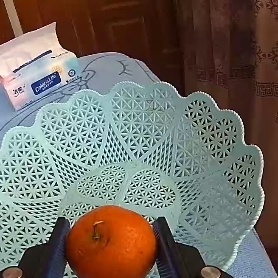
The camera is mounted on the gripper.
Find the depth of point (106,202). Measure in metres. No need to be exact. 0.21 metres
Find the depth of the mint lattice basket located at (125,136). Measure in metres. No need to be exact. 0.26 metres
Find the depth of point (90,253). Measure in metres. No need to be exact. 0.09 metres
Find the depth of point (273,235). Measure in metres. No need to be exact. 0.71 metres
